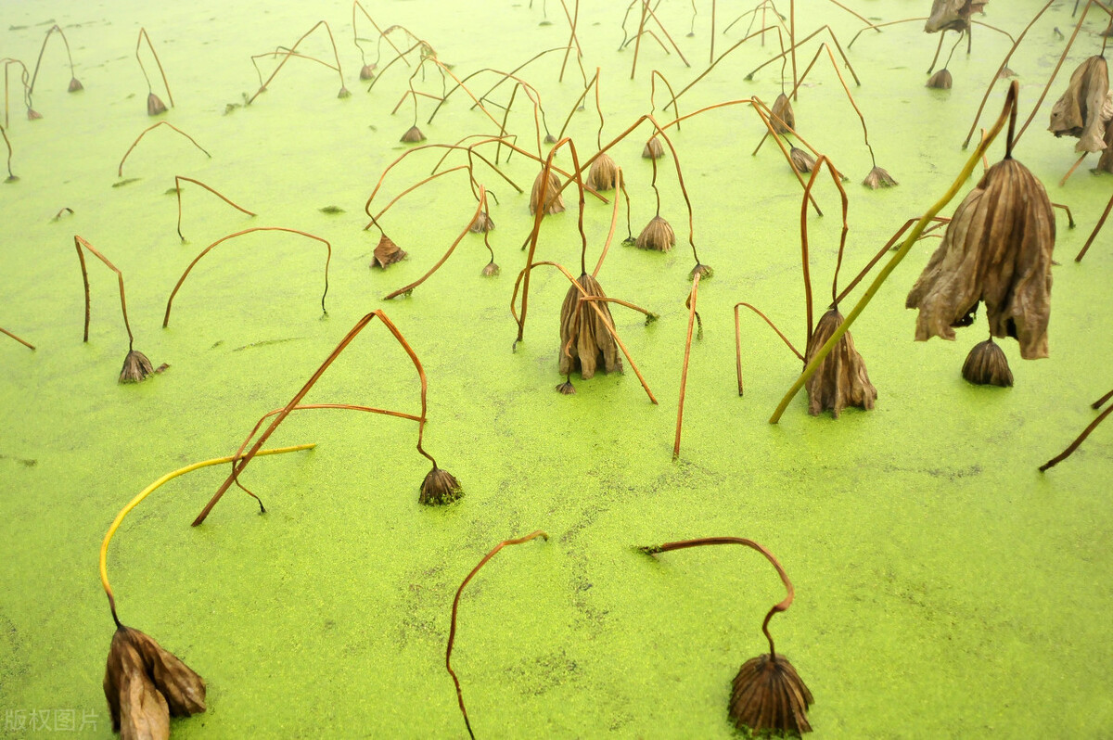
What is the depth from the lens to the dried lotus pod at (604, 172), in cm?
245.1
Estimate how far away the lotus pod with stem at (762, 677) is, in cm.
97.2
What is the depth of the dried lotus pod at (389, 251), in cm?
211.7
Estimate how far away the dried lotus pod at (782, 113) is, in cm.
266.2
